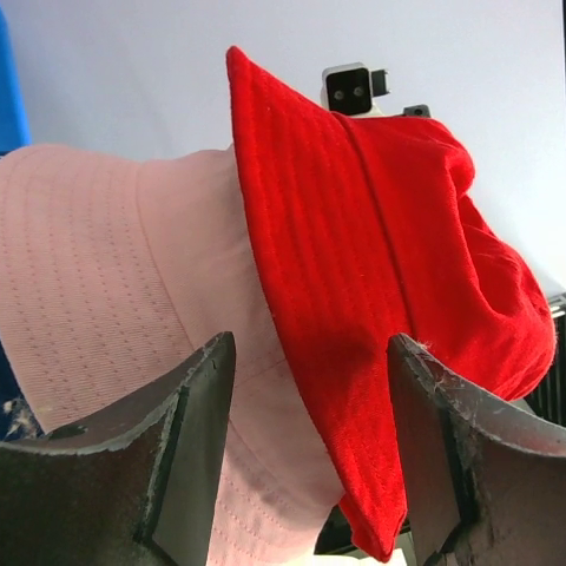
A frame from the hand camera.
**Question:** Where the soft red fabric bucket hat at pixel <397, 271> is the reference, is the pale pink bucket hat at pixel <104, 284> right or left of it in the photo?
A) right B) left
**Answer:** B

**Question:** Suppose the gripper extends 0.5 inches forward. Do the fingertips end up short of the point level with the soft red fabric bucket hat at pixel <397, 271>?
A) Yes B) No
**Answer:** A

